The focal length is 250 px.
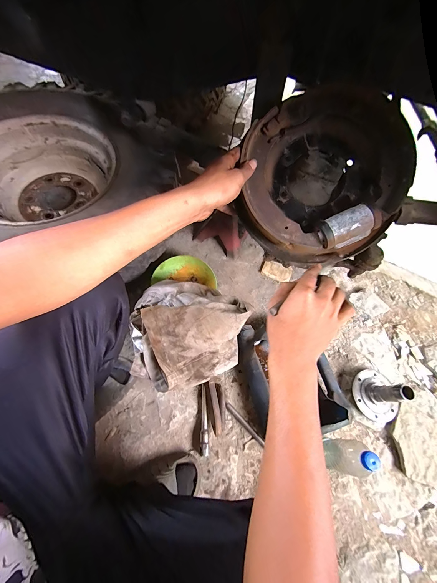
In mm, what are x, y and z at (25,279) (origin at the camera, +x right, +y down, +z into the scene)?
(-195, -13, 253)

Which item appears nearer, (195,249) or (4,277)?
(4,277)

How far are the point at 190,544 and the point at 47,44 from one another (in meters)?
0.936

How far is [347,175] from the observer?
402 millimetres

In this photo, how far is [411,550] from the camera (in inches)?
23.94

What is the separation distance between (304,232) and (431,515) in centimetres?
81.6

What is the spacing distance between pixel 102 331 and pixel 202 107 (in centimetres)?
120.3

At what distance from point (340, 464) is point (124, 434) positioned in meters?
0.504

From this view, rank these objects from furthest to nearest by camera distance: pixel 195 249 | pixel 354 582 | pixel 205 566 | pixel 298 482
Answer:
pixel 195 249 > pixel 354 582 > pixel 205 566 > pixel 298 482

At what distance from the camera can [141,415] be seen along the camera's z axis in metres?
0.652

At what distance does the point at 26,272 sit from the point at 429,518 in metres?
1.015

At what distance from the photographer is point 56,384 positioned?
0.322 meters

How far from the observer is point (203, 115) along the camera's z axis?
3.872ft

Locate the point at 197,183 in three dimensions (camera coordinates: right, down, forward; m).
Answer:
(-0.028, -0.143, 0.331)

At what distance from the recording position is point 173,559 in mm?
290

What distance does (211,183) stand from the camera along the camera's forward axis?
1.088 ft

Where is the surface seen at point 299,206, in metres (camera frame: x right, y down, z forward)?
(0.135, -0.143, 0.417)

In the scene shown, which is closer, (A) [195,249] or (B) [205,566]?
(B) [205,566]

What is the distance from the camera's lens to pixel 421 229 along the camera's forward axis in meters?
1.014

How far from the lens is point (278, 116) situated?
0.381 meters

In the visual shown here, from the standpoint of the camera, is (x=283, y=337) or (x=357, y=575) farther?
(x=357, y=575)

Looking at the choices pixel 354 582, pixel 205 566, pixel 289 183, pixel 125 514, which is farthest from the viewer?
pixel 354 582

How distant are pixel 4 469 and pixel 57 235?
29.7cm
